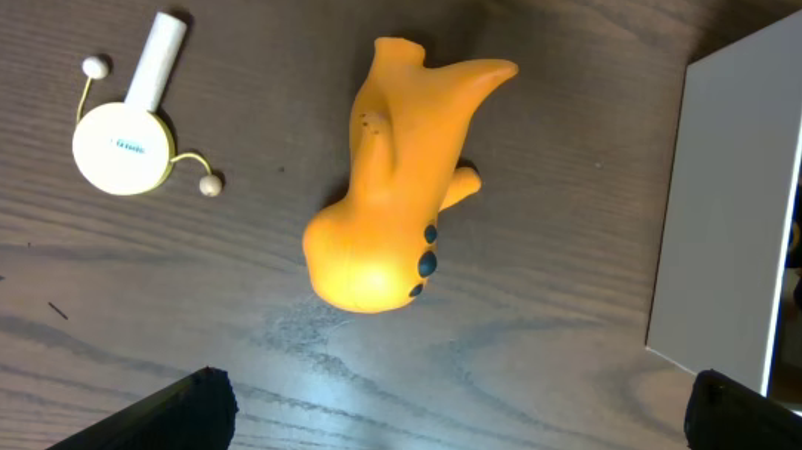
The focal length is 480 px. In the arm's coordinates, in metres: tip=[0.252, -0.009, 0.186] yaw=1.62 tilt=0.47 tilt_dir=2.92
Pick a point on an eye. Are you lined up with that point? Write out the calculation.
Eye: pixel (428, 261)
Going straight down, the gripper lands at: (410, 292)
Gap right in the picture ≈ 0.009 m
Gap up in the picture ≈ 0.016 m
Picture right, in the arm's axes = (cos(yaw), sin(yaw)) = (cos(1.62), sin(1.62)) = (-0.049, 0.999)
Picture up, in the arm's axes = (-sin(yaw), cos(yaw)) = (-0.999, -0.049)
Move = gap right × picture right + gap up × picture up = 0.009 × (-0.049, 0.999) + 0.016 × (-0.999, -0.049) = (-0.016, 0.008) m
Goal = tip + move = (0.252, -0.009) + (-0.016, 0.008) = (0.236, -0.001) m
Distance to move = √((-0.016)² + 0.008²) = 0.018 m
Lined up (within 0.02 m)? 0.018 < 0.02, so yes
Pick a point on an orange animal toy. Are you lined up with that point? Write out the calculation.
Orange animal toy: pixel (369, 246)
Going straight down, the gripper lands at: (410, 292)
Gap right in the picture ≈ -0.020 m
Gap up in the picture ≈ 0.023 m
Picture right, in the arm's axes = (cos(yaw), sin(yaw)) = (cos(1.62), sin(1.62)) = (-0.049, 0.999)
Picture up, in the arm's axes = (-sin(yaw), cos(yaw)) = (-0.999, -0.049)
Move = gap right × picture right + gap up × picture up = -0.020 × (-0.049, 0.999) + 0.023 × (-0.999, -0.049) = (-0.022, -0.021) m
Goal = tip + move = (0.252, -0.009) + (-0.022, -0.021) = (0.230, -0.030) m
Distance to move = √((-0.022)² + (-0.021)²) = 0.030 m
Lined up (within 0.02 m)? 0.030 ≥ 0.02, so no
